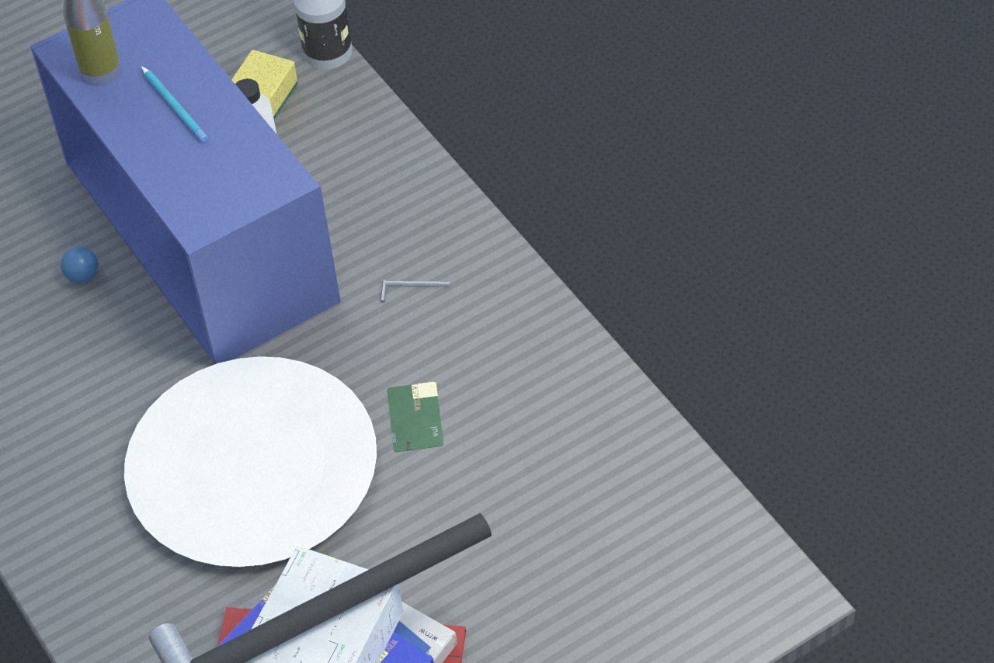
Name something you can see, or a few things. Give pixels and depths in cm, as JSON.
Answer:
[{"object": "pen", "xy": [175, 105], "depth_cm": 247.7}, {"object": "plate", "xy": [250, 461], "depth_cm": 243.1}]

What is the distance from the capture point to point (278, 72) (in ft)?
8.961

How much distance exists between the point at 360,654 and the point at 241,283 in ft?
1.630

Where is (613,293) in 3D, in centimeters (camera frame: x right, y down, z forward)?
(18.6, -6.0, 364.6)

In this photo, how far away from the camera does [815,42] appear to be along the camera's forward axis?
3962mm

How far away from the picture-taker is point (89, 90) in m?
2.510

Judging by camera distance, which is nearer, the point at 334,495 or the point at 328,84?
the point at 334,495

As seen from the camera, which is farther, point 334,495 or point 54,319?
point 54,319

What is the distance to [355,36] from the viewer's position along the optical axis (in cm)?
403.2

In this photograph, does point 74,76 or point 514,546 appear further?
point 74,76

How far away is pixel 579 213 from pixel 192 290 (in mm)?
1282

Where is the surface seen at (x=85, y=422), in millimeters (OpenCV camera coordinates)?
(-448, 99, 2479)

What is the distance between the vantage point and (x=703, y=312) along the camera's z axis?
361.4cm

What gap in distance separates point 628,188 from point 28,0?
4.009ft

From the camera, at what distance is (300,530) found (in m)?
2.365

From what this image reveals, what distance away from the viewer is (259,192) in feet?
7.893

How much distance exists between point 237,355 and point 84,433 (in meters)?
0.188

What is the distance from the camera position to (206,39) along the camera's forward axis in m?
2.829
